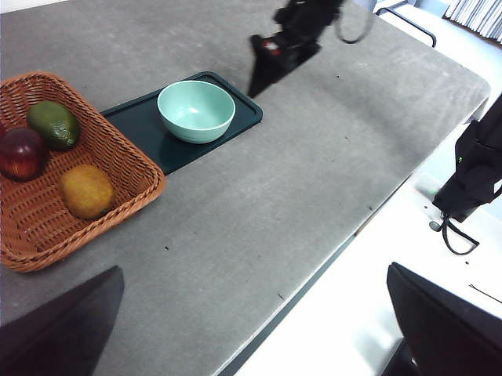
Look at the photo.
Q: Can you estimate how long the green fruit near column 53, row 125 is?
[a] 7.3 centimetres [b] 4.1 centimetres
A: a
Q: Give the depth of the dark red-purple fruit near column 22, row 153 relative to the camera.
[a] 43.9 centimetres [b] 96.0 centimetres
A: a
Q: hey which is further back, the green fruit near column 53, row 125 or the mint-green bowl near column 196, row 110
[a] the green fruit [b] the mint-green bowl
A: b
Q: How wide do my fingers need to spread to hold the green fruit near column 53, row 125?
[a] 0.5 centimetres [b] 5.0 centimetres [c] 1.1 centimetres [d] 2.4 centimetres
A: b
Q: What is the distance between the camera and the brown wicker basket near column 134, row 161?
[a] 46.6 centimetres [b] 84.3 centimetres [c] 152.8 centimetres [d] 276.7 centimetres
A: a
